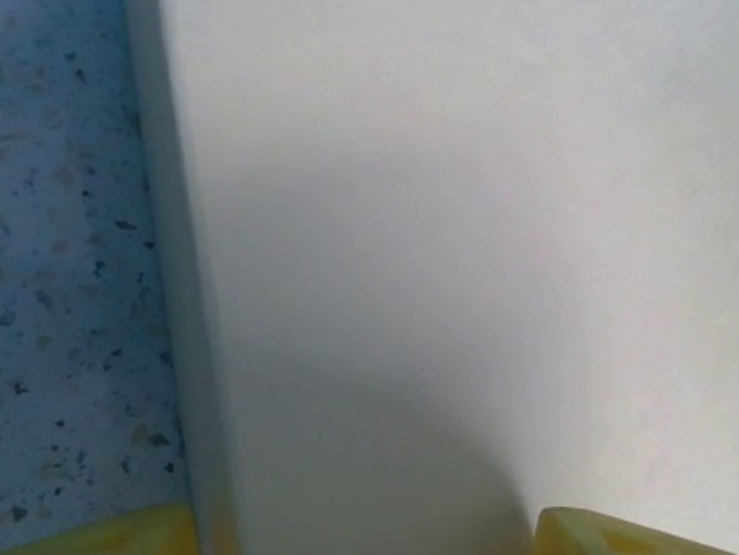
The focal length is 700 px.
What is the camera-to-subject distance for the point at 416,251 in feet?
0.283

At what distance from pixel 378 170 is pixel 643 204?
0.047 m

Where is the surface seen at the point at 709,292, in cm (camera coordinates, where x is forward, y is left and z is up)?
(11.4, -5.5, -0.2)

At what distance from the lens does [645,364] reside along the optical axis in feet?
0.349

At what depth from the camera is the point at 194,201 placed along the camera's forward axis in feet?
0.242

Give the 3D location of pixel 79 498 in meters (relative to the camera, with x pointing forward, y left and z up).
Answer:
(0.103, 0.044, -0.033)

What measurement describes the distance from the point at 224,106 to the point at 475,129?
3.4 cm

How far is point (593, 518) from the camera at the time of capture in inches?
3.31

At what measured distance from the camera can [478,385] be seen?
90 millimetres

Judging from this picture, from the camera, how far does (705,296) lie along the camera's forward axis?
11.3cm

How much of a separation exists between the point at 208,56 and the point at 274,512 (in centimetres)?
5.0

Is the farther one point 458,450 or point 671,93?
point 671,93

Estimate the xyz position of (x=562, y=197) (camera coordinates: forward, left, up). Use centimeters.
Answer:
(9.9, -2.7, 1.1)

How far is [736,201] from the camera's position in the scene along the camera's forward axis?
0.116 metres

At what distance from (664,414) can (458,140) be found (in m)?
0.055

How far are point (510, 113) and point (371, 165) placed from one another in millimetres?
24

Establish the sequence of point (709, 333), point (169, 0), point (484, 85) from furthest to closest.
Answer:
point (709, 333) → point (484, 85) → point (169, 0)

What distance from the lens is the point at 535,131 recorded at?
9.7 centimetres

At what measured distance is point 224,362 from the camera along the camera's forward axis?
0.243 ft

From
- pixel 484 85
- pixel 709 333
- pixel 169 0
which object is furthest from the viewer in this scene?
pixel 709 333

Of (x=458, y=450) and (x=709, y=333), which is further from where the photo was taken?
(x=709, y=333)

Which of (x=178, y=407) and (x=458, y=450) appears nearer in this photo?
(x=458, y=450)

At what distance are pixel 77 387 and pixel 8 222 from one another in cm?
2.6
